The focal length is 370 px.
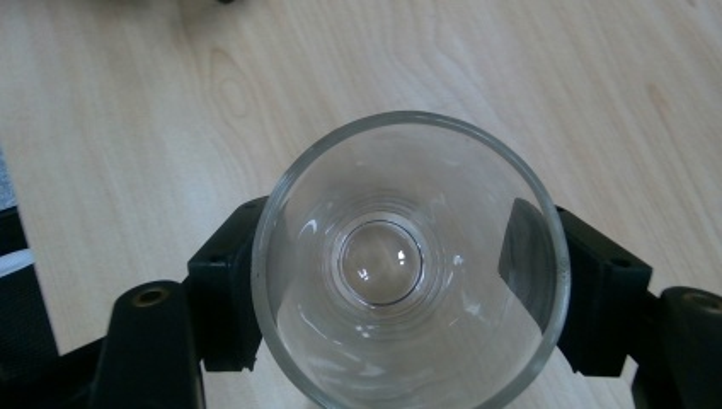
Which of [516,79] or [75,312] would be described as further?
[516,79]

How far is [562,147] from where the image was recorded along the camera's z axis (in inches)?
8.20

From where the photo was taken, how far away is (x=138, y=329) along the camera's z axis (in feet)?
0.196

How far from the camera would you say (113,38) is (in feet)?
0.688

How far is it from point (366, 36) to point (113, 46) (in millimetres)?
145

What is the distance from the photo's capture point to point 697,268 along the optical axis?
199 mm

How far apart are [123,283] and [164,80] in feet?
0.366

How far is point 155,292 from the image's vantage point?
0.069 m

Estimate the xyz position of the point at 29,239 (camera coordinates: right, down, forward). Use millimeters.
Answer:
(-170, 18, 189)

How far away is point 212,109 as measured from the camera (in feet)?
0.670

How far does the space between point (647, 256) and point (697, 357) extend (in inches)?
7.09

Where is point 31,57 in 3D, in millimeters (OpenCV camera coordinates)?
(-184, -82, 206)

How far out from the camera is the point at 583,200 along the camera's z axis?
203 millimetres

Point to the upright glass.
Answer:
(409,263)

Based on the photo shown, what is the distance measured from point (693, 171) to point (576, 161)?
0.068 metres

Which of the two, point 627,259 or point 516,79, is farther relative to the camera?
point 516,79

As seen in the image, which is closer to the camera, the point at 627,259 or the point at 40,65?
the point at 627,259

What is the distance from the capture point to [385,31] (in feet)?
0.711
